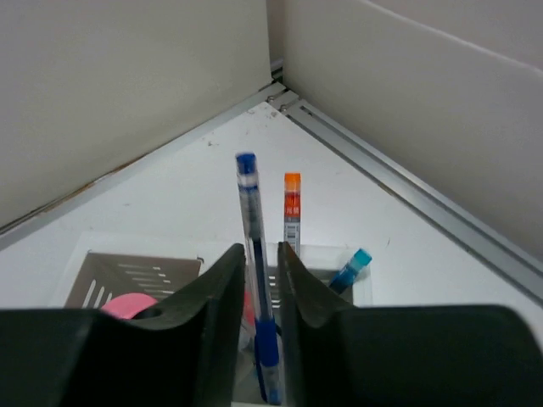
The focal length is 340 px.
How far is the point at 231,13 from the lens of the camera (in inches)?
16.77

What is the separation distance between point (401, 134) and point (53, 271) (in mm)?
432

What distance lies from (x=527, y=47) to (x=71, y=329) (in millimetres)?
368

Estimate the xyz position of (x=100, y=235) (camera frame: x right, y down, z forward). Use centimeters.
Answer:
(-11.3, 1.9, 21.8)

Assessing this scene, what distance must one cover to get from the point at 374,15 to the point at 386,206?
0.700ft

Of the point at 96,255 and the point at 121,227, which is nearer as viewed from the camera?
the point at 96,255

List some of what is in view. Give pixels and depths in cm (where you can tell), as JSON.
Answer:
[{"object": "blue pen", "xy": [254, 254], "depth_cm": 15.5}, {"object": "organizer", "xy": [127, 271], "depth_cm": 22.2}, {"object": "orange-capped pen", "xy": [291, 211]}, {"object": "teal-capped pen", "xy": [352, 266], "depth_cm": 18.8}]

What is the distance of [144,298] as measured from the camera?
16.7 cm

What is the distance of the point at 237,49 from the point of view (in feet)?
1.522

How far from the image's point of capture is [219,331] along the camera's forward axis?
0.074 metres

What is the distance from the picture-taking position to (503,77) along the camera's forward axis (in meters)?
0.304

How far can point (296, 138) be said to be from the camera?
44.9cm

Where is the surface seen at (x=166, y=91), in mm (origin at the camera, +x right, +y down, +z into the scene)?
(-137, -148, 430)

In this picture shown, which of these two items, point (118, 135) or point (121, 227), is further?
point (118, 135)

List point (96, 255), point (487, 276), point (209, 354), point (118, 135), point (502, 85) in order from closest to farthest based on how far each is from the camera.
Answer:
point (209, 354) < point (96, 255) < point (502, 85) < point (487, 276) < point (118, 135)

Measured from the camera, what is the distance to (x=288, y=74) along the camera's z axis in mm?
536

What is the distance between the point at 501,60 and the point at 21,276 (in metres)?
0.510

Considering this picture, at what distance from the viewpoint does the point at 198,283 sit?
0.320ft
